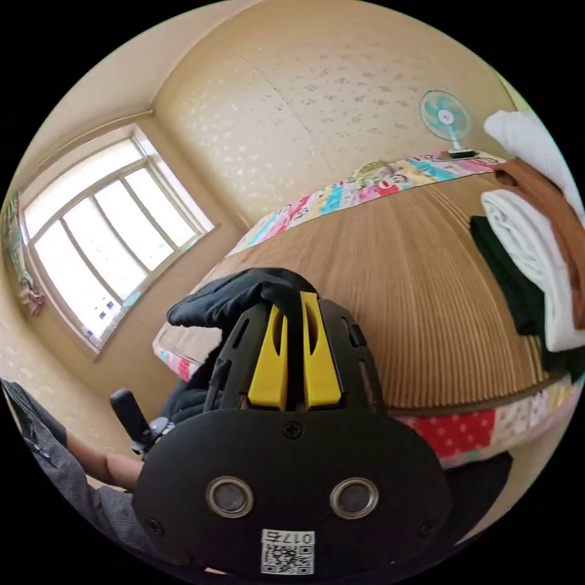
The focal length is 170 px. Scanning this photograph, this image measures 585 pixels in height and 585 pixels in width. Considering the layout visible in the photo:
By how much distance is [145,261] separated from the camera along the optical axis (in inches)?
55.37

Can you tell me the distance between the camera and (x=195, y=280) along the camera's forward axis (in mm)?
1627

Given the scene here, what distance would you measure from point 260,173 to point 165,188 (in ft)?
4.188

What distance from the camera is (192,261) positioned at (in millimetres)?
1614

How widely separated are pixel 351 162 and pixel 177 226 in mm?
1980

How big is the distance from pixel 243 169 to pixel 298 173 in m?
0.596

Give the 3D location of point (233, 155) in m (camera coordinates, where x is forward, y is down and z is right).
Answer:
(1.307, -1.458, -0.604)

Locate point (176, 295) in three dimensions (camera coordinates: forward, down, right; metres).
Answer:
(1.488, -0.033, -1.168)

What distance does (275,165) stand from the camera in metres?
1.303

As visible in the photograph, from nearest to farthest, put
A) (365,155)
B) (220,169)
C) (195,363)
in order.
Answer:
(195,363) < (365,155) < (220,169)

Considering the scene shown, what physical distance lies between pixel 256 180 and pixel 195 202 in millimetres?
783

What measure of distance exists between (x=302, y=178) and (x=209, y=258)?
4.147 feet

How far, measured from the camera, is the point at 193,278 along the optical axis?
161.7 centimetres

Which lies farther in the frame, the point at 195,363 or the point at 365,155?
the point at 365,155

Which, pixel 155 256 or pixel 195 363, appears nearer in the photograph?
pixel 195 363

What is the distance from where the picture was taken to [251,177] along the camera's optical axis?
1.457 metres

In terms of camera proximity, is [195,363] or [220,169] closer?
[195,363]

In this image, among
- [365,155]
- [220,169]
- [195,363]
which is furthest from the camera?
[220,169]

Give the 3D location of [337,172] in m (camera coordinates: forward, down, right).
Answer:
(1.179, -1.067, 0.376)

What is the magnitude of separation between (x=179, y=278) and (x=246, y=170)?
1.289m

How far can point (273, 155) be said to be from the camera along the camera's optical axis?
123.1cm

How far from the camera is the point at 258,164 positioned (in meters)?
1.333

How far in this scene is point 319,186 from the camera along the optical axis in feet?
4.382
